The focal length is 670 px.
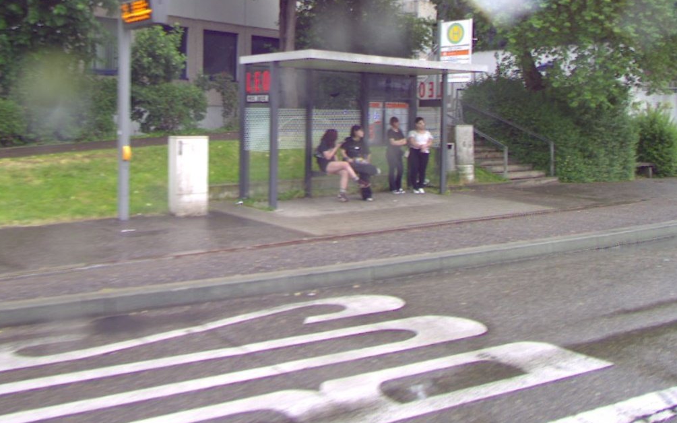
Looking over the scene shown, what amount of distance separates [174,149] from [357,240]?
312cm

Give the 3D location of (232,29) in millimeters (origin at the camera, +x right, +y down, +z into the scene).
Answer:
(-3878, -6486, 24124)

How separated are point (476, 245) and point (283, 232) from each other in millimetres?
2340

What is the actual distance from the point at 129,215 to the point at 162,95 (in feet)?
26.6

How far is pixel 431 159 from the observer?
14.1 meters

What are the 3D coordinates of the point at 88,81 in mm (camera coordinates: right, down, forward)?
(-6173, -3074, 15695)

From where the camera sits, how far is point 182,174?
9.65 metres

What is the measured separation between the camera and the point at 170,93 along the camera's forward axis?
16636mm

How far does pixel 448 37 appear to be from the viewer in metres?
14.8

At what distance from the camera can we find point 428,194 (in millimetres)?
13426

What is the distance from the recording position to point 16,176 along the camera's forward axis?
10.3 m

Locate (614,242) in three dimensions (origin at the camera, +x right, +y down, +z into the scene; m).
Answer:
(3.61, 0.36, 9.82)

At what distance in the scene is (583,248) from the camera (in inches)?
363

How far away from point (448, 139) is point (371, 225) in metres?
4.77

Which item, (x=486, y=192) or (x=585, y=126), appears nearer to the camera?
(x=486, y=192)

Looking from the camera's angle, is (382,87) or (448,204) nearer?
(448,204)

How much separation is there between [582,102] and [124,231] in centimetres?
1224

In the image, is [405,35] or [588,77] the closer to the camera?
[588,77]

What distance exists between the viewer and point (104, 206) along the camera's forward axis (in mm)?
9661

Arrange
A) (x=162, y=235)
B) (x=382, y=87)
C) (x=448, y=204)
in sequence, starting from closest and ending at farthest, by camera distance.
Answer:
(x=162, y=235), (x=448, y=204), (x=382, y=87)

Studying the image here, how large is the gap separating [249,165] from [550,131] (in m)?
9.90

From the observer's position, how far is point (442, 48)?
14887mm

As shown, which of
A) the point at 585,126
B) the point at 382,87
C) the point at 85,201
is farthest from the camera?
the point at 585,126
